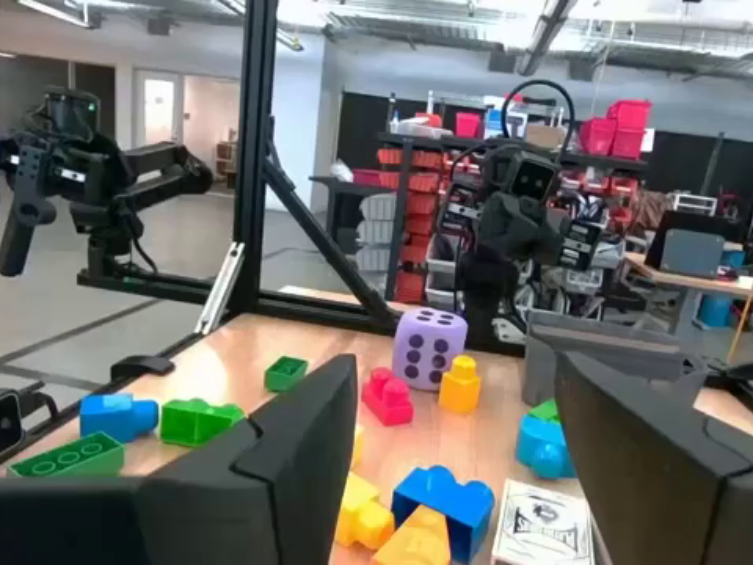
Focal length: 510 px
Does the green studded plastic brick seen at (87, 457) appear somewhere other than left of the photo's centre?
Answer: no
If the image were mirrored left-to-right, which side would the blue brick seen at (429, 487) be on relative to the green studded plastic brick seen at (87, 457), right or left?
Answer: left
